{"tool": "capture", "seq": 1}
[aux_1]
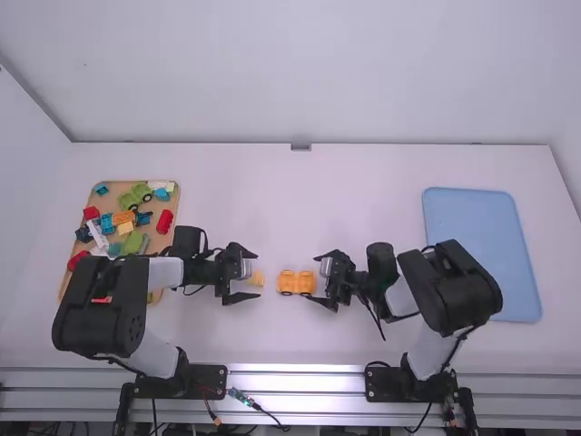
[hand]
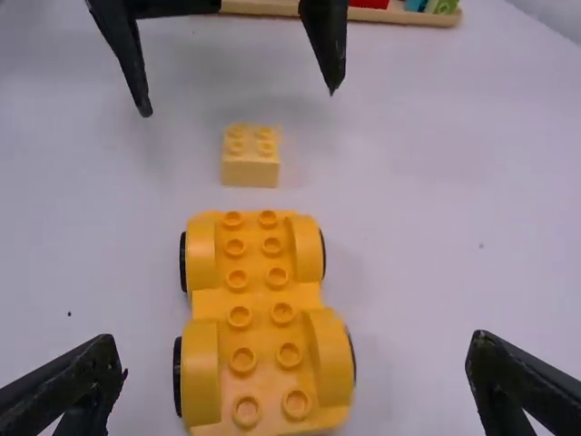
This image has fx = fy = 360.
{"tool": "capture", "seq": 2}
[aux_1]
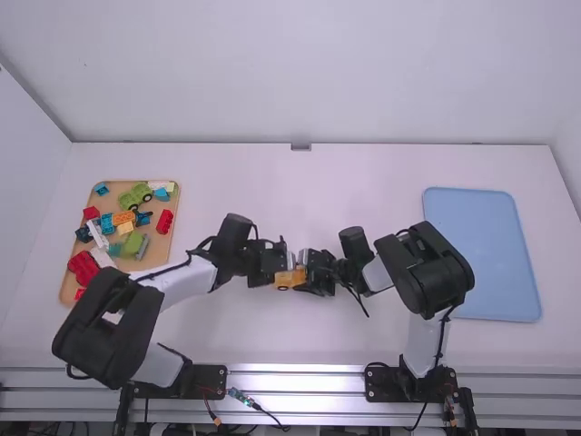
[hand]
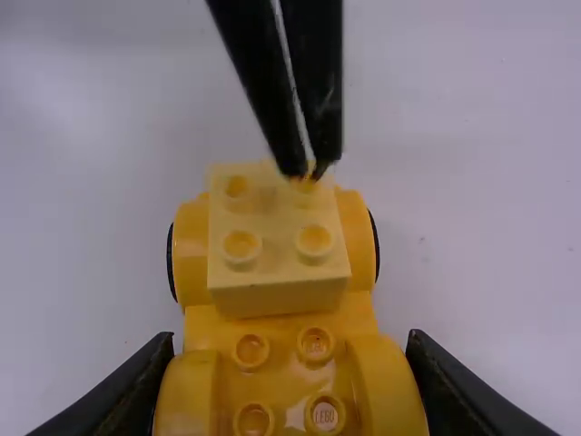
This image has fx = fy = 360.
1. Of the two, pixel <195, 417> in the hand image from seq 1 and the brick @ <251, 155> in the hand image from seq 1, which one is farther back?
The brick @ <251, 155> in the hand image from seq 1
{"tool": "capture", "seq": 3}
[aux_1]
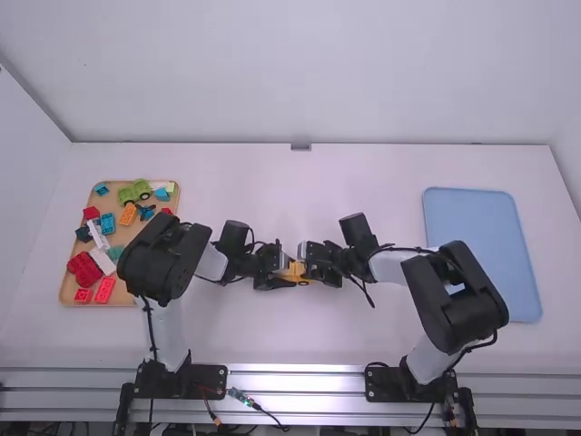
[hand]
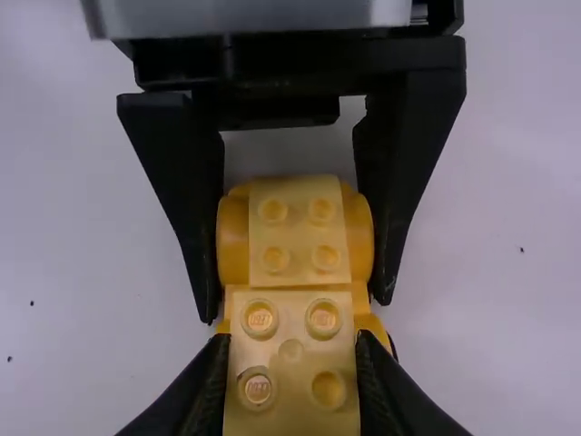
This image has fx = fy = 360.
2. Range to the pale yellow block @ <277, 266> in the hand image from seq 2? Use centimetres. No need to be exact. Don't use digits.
Eight centimetres
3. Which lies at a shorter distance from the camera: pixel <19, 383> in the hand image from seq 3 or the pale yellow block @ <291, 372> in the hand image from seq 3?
The pale yellow block @ <291, 372> in the hand image from seq 3
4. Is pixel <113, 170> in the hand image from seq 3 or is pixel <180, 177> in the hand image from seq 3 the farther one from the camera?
Pixel <113, 170> in the hand image from seq 3
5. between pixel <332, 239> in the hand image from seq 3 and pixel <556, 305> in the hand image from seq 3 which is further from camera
Pixel <556, 305> in the hand image from seq 3
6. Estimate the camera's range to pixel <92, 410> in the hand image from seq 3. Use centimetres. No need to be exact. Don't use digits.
Thirteen centimetres
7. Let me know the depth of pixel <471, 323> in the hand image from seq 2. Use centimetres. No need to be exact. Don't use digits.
Eleven centimetres
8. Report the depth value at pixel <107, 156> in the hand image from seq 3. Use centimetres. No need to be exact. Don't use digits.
Seventeen centimetres
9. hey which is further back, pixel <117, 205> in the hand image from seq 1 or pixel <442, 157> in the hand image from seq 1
Pixel <442, 157> in the hand image from seq 1
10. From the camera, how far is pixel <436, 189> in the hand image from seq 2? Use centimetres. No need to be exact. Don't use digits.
Fifteen centimetres
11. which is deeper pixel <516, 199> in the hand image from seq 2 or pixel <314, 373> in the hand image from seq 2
Pixel <516, 199> in the hand image from seq 2
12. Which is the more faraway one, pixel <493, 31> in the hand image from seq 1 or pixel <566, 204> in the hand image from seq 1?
Pixel <493, 31> in the hand image from seq 1
